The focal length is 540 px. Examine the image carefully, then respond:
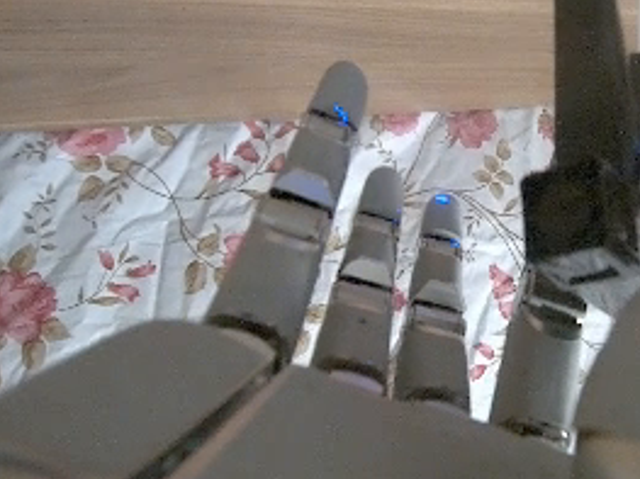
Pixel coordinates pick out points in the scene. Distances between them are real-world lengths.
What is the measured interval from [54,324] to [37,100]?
17.3 cm

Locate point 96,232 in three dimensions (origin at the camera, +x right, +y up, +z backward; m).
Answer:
(-0.185, 0.003, -0.588)

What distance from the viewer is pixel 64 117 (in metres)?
0.59

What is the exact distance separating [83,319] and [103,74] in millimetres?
194

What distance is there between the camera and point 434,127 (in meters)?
0.62

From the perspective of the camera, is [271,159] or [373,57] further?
[271,159]

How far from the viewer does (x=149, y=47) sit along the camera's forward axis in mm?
497

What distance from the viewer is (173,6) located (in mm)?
453

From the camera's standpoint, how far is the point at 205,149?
61.1 cm

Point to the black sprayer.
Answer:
(590,100)

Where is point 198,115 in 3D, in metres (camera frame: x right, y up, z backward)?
(-0.103, 0.107, -0.595)

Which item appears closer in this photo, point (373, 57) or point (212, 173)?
point (373, 57)

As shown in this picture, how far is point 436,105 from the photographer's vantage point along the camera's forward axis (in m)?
0.61

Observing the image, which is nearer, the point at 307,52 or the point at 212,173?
the point at 307,52

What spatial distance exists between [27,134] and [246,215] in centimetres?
19.1

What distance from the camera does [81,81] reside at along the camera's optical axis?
53.4 cm

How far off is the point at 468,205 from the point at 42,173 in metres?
0.39

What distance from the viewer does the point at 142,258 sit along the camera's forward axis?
1.917 ft
